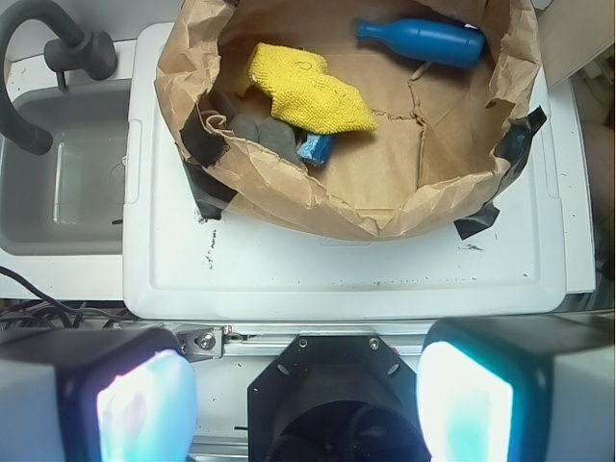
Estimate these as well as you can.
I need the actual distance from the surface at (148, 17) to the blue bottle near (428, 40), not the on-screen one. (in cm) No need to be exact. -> 28 centimeters.
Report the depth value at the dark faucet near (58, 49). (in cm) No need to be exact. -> 29 centimeters.
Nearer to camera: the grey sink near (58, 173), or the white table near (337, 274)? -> The white table.
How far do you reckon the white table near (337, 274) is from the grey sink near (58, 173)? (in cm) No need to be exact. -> 36 centimeters.
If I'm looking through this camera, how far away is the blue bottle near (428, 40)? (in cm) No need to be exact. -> 27 centimeters.
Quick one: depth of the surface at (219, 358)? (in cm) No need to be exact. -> 28 centimeters.
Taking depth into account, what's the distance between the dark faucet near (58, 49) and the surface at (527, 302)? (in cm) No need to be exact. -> 51 centimeters.
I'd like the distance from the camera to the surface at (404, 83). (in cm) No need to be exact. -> 30 centimeters.
